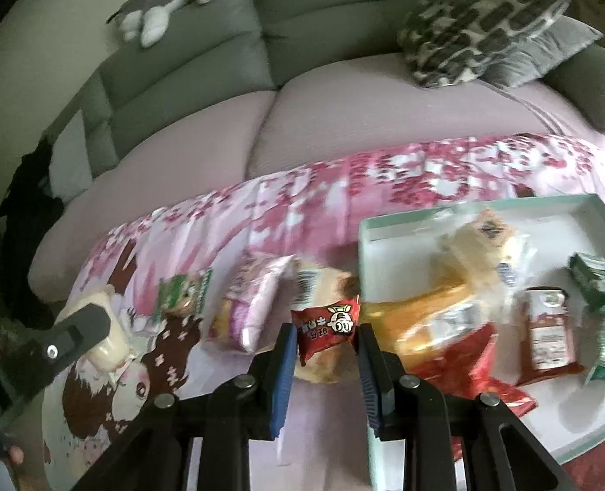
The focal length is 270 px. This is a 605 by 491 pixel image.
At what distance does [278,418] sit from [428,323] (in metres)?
0.112

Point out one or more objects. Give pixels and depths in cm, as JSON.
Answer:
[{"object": "red candy packet", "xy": [325, 328], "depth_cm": 11.5}]

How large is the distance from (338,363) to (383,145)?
0.307m

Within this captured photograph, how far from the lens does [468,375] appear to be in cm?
11.7

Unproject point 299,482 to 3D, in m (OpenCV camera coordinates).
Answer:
(-0.007, 0.181, 0.147)

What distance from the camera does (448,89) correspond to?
1.268 feet

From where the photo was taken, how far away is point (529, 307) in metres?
0.143

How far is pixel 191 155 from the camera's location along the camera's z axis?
591 millimetres

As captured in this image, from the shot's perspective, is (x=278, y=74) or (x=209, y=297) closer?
(x=209, y=297)

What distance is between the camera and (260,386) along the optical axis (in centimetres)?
7.8

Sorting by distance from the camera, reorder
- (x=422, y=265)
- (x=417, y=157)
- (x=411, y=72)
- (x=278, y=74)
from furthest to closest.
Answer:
(x=278, y=74), (x=411, y=72), (x=417, y=157), (x=422, y=265)

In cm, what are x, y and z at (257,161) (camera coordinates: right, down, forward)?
(-8.5, -15.7, 48.1)

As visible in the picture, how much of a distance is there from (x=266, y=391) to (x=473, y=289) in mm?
150

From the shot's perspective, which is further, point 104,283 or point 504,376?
point 104,283

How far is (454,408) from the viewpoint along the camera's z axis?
6.3cm

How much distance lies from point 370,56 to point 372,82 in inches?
11.87

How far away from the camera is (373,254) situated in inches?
9.75

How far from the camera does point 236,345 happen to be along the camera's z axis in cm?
21.0
